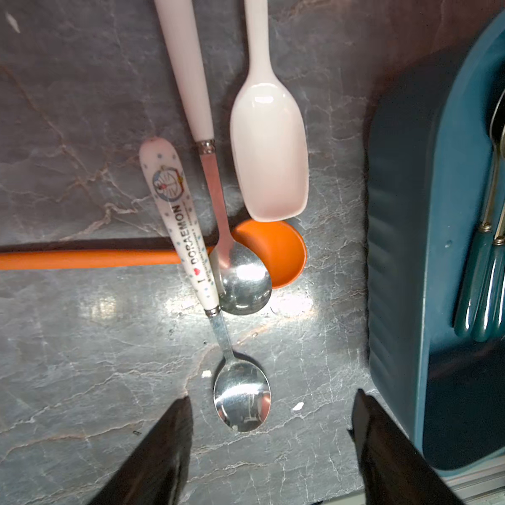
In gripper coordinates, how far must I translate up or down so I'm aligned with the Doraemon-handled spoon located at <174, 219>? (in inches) 1.7 up
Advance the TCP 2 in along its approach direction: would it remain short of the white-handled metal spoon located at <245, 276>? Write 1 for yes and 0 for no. 1
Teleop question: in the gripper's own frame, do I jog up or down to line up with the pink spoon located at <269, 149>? up
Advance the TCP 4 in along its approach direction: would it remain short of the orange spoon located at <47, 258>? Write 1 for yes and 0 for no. 0
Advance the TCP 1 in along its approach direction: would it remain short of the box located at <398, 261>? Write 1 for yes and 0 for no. 1
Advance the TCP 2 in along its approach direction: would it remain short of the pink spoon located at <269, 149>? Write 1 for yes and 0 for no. 1
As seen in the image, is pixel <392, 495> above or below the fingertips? below
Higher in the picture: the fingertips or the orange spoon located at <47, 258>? the orange spoon located at <47, 258>
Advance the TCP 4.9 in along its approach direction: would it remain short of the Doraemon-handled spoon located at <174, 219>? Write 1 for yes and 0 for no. 0
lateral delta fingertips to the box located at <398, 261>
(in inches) 2.5 to the right
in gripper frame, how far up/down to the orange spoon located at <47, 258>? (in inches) 1.0 up
